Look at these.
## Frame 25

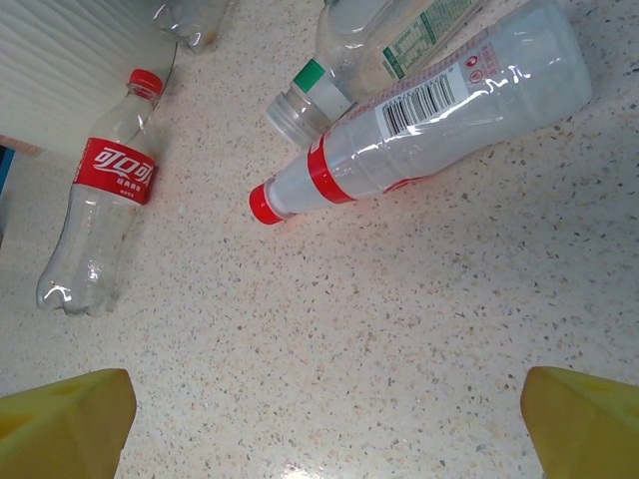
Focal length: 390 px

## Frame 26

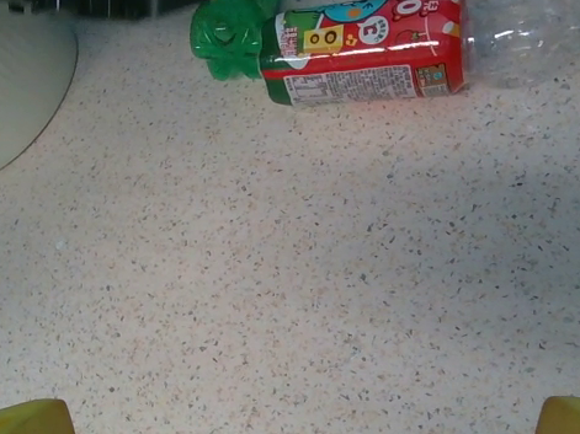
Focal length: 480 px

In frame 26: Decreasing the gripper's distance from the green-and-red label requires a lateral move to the right.
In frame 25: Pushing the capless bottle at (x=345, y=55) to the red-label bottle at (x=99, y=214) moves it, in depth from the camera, farther
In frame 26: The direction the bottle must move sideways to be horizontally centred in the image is left.
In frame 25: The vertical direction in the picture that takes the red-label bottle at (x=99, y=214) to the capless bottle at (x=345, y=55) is up.
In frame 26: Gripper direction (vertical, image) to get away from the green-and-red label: down.
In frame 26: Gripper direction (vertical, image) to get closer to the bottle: up.
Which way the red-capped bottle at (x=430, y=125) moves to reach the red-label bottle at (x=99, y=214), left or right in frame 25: left.
